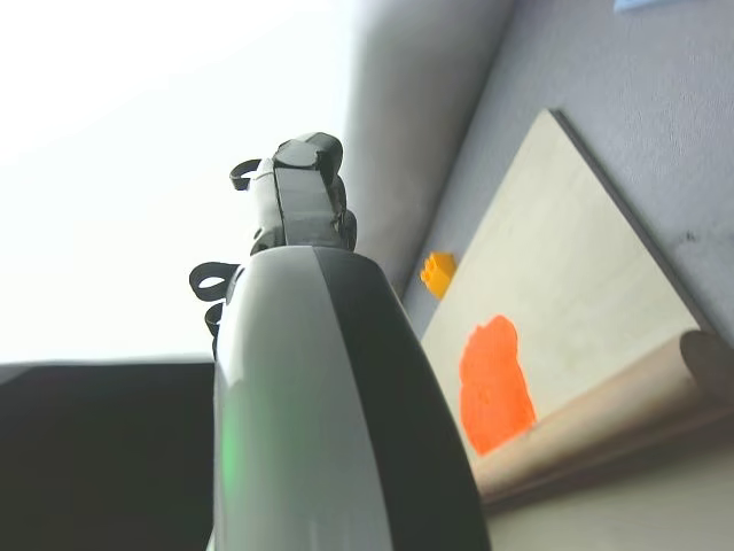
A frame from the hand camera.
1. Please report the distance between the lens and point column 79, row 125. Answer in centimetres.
I'd estimate 27.5 cm.
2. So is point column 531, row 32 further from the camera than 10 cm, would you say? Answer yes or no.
Yes.
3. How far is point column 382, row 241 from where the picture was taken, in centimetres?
40.0 cm from the camera.
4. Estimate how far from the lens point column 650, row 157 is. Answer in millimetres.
It's about 149 mm away.
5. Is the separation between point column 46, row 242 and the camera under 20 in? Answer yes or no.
Yes.
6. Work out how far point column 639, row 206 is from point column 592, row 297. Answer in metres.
Roughly 0.046 m in a straight line.
